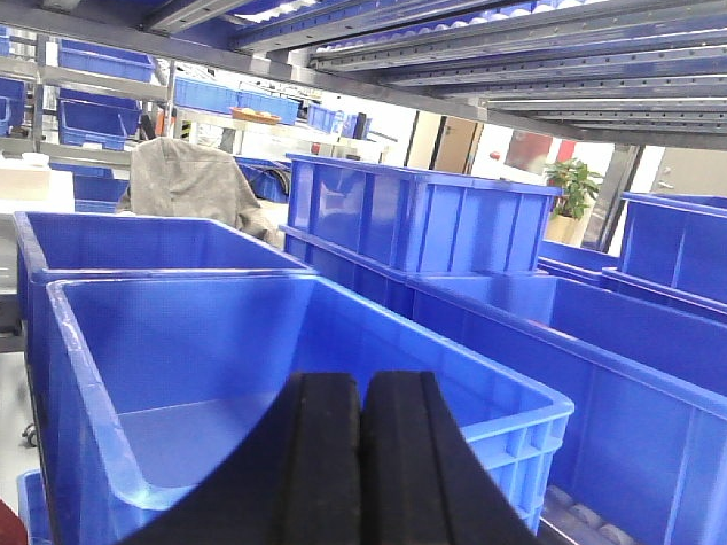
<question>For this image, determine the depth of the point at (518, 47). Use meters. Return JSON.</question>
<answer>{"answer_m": 0.733}</answer>
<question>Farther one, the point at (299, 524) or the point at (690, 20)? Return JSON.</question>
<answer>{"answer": "point at (690, 20)"}</answer>
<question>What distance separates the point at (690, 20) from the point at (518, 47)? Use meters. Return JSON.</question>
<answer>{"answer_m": 0.235}</answer>
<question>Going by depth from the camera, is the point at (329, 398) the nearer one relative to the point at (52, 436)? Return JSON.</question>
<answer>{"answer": true}</answer>
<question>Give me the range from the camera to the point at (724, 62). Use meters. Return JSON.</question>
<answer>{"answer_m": 0.699}</answer>
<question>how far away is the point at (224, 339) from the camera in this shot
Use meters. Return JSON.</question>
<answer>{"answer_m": 0.674}</answer>
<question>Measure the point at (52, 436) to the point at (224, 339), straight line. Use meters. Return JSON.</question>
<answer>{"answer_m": 0.202}</answer>
